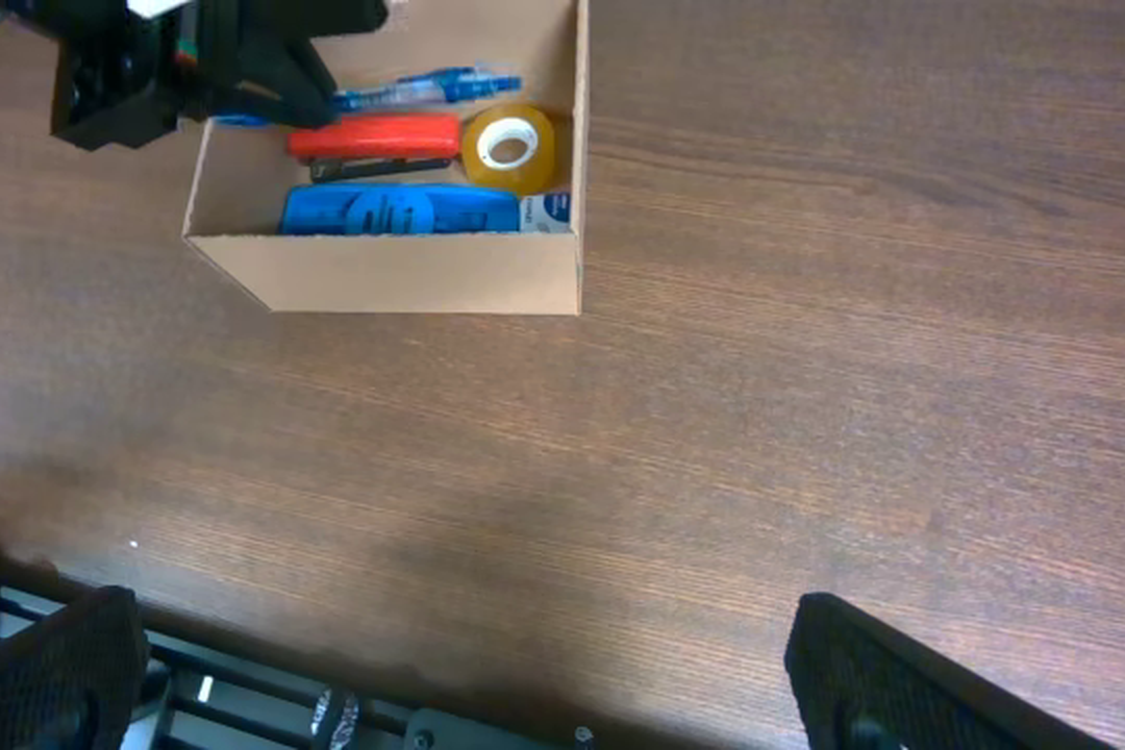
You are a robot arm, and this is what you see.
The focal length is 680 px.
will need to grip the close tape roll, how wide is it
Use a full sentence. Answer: Edge to edge, the close tape roll spans 5.5 centimetres.
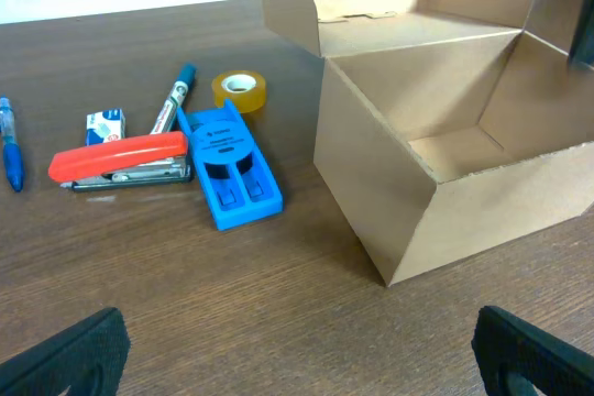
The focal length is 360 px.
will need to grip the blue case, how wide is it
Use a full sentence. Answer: Edge to edge, the blue case spans 5.2 centimetres.
